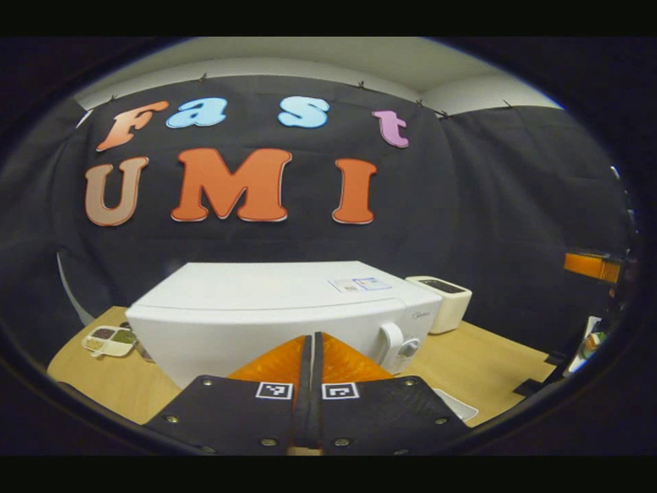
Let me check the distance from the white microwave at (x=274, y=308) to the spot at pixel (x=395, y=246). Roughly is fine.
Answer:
0.76m.
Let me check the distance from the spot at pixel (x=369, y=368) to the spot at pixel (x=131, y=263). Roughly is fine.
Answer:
0.86m.
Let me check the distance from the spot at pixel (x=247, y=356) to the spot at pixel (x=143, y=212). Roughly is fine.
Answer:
0.68m.
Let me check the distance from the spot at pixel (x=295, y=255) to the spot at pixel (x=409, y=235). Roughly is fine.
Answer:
0.52m.
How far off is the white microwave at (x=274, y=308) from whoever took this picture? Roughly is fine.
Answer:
0.25m.
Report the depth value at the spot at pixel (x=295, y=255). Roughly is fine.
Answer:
0.76m.
